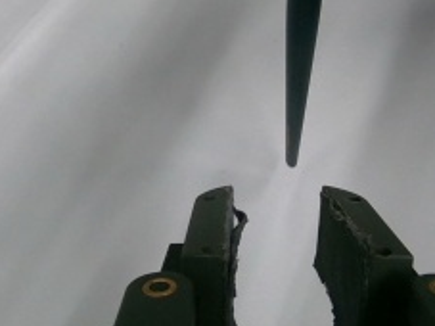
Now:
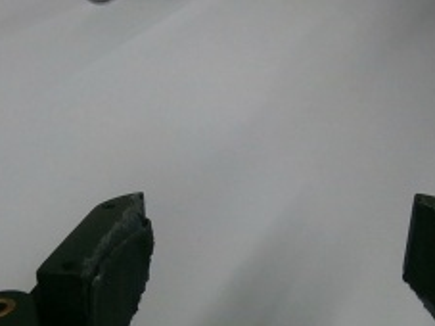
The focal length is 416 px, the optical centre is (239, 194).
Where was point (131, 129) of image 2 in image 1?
out of view
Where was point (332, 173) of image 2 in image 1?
hidden
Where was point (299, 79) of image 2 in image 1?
[153, 175]
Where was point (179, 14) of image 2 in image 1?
out of view
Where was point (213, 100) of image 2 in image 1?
[38, 249]
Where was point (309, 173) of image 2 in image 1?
out of view
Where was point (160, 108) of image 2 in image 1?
out of view
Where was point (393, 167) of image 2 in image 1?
[287, 286]
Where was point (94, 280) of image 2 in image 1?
on the gripper
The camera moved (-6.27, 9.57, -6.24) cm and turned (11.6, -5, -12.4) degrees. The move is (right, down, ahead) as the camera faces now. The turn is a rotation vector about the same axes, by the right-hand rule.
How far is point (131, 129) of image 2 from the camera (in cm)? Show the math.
Match in image 1: out of view, so can't triangulate
Estimated depth ≈ 22.0 cm
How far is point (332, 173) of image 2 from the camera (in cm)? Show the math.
Match in image 1: hidden, so can't triangulate
Estimated depth ≈ 22.2 cm
